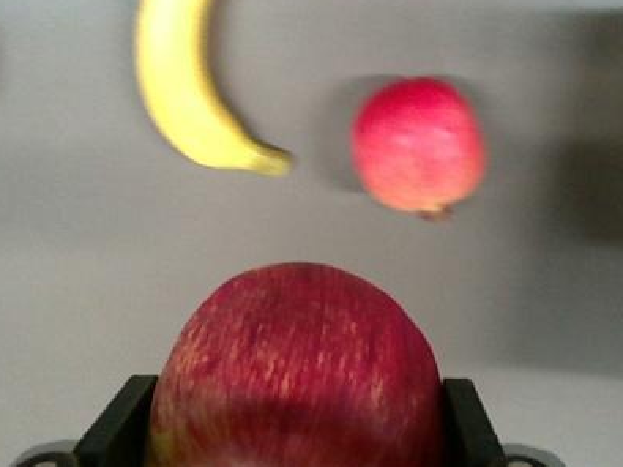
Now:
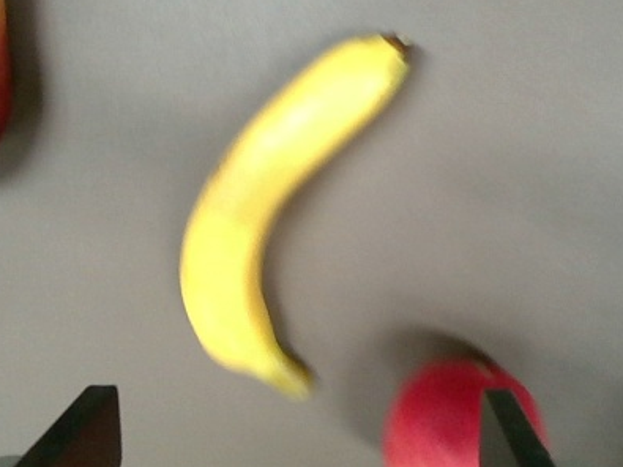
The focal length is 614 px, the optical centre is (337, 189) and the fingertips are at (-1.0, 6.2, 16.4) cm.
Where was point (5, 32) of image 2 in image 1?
out of view
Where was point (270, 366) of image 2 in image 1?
[252, 157]
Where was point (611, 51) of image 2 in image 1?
out of view
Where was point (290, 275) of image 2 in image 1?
[237, 79]
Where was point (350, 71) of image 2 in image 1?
out of view
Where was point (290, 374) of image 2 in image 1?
[269, 157]
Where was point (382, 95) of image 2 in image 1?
out of view
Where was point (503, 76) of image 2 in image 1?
out of view
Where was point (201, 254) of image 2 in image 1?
[159, 87]
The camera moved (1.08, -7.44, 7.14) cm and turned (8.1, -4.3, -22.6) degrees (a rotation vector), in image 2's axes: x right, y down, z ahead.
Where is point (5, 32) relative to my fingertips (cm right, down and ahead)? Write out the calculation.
In image 1: out of view, so can't triangulate
Depth by eye ≈ 31.4 cm
Right of the camera ≈ -17.2 cm
Down from the camera ≈ -8.1 cm
From the fingertips = (right, down, depth) − fingertips = (-17.2, -8.1, 31.4) − (-1.0, 6.2, 16.4) = (-16.2, -14.3, 15.0) cm
Between the fingers? no
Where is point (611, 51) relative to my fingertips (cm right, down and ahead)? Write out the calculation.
In image 1: out of view, so can't triangulate
Depth by eye ≈ 28.3 cm
Right of the camera = (x − centre x) × depth / focal length = (611 − 337) × 28.3 / 614 = 12.6 cm
Down from the camera = (y − centre y) × depth / focal length = (51 − 189) × 28.3 / 614 = -6.4 cm
From the fingertips = (right, down, depth) − fingertips = (12.6, -6.4, 28.3) − (-1.0, 6.2, 16.4) = (13.6, -12.6, 11.9) cm
Between the fingers? no
